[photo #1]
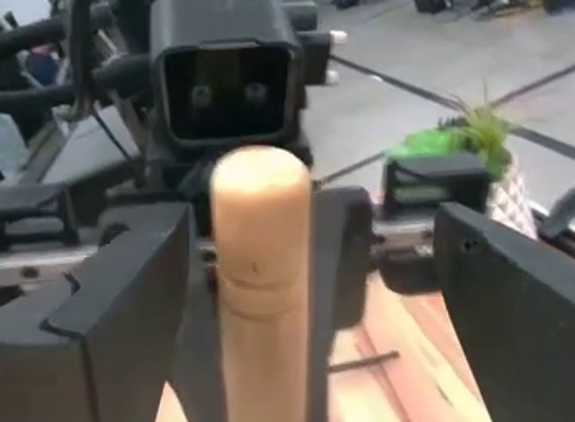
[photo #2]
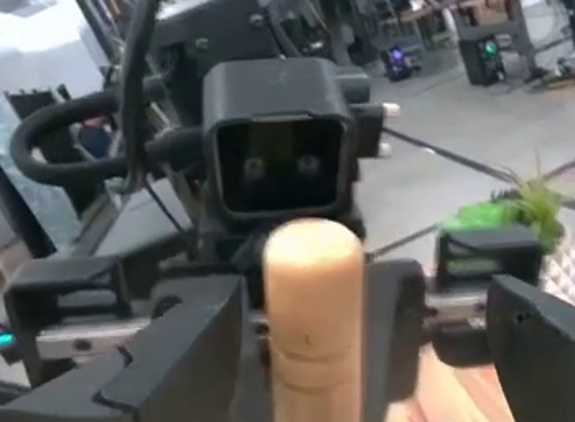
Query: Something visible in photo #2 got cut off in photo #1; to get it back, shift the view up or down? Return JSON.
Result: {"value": "up"}
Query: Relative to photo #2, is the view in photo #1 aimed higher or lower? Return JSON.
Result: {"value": "lower"}
